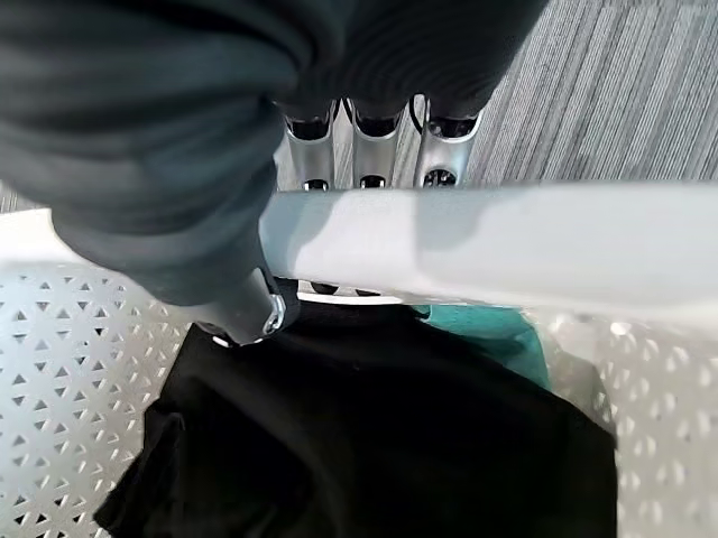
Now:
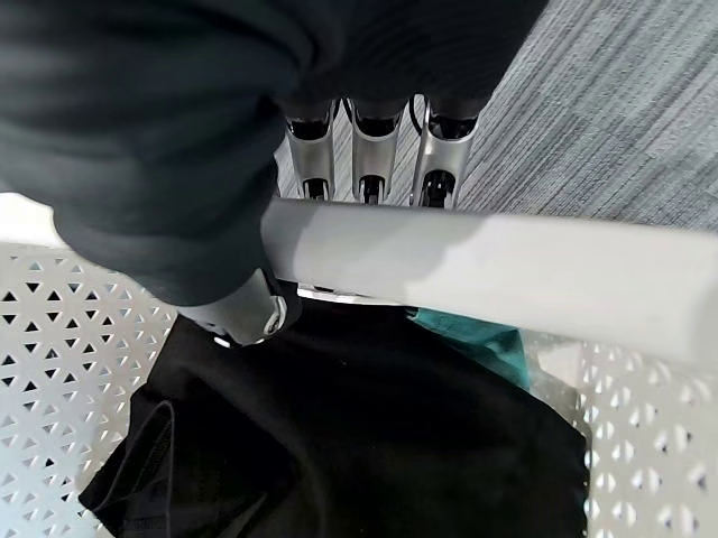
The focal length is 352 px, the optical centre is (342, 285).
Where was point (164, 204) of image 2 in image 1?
on the gripper
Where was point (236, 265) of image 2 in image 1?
on the gripper
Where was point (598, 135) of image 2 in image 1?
hidden
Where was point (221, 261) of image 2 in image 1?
on the gripper
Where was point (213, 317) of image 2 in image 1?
on the gripper
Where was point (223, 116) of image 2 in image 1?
on the gripper
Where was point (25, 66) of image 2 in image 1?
on the gripper
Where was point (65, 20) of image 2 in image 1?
on the gripper
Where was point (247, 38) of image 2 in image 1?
on the gripper
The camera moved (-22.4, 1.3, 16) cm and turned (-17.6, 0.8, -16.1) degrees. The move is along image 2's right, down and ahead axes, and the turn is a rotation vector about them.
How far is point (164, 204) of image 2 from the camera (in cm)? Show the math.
Match in image 1: it moves with the camera, so can't triangulate
Estimated depth: about 5.5 cm
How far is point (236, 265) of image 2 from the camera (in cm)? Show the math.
Match in image 1: it moves with the camera, so can't triangulate
Estimated depth: about 7.8 cm
